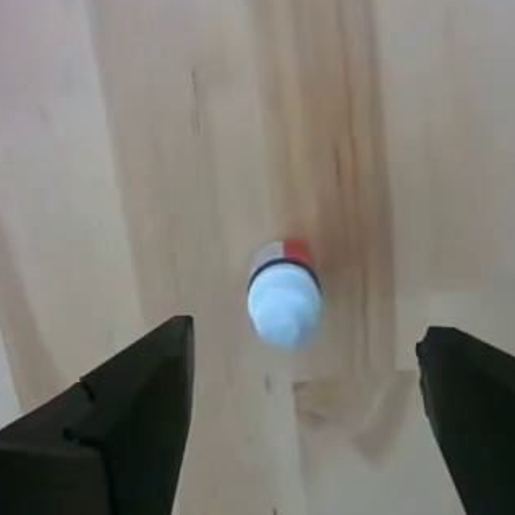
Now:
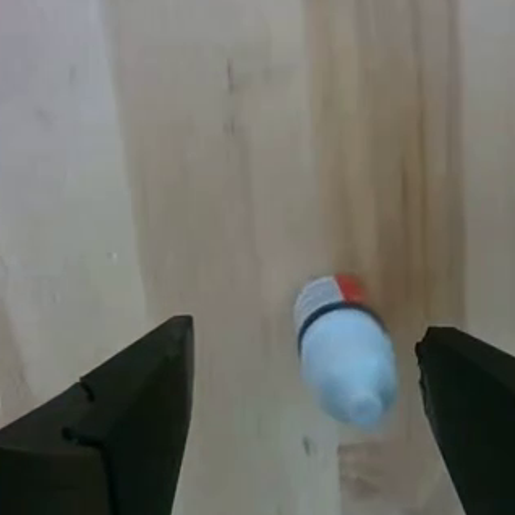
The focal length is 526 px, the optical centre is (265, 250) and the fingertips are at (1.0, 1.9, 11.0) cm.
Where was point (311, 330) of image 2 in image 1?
[256, 281]
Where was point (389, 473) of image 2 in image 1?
[335, 403]
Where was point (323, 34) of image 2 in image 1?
[267, 36]
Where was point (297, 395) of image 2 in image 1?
[255, 340]
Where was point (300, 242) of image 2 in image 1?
[254, 214]
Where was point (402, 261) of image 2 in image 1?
[339, 227]
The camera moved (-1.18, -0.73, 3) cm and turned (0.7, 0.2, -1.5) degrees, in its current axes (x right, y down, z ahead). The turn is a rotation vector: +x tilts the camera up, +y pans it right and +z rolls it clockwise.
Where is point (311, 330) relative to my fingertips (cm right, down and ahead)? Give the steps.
In image 1: (256, 281)
Lens distortion: small
Corrected for the turn = (256, 281) rotated by (-0.7, -0.2, 1.5) degrees = (253, 287)
Shift in x = 253 - 311 = -58 px
Pixels from centre = 253 - 265 = -12 px
Depth = (focal length × move right - pixels from centre × move ahead) / shift = (526 × (-1.18) - (-12) × 3) / (-58) = (-620.68 - (-36)) / (-58) = -584.68 / (-58) = 10.1 cm
Right of the camera = (x - centre x) × depth / focal length = (311 - 265) × 10.1 / 526 = 0.9 cm
Down from the camera = (y - centre y) × depth / focal length = (330 - 250) × 10.1 / 526 = 1.5 cm
Offset = (right, down, depth) - fingertips = (0.9, 1.5, 10.1) - (1.0, 1.9, 11.0) = (-0.1, -0.4, -0.9) cm
Between the fingers? yes
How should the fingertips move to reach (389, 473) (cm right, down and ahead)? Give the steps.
In image 1: (335, 403)
Lens distortion: small
Corrected for the turn = (335, 403) rotated by (-0.7, -0.2, 1.5) degrees = (329, 412)
Shift in y = 412 - 473 = -61 px
Pixels from centre = 412 - 250 = 162 px
Depth = (focal length × move down - pixels from centre × move ahead) / shift = (526 × (-0.73) - 162 × 3) / (-61) = (-383.98 - 486) / (-61) = -869.98 / (-61) = 14.3 cm
Right of the camera = (x - centre x) × depth / focal length = (389 - 265) × 14.3 / 526 = 3.4 cm
Down from the camera = (y - centre y) × depth / focal length = (473 - 250) × 14.3 / 526 = 6.1 cm
Offset = (right, down, depth) - fingertips = (3.4, 6.1, 14.3) - (1.0, 1.9, 11.0) = (2.4, 4.2, 3.3) cm
Between the fingers? no
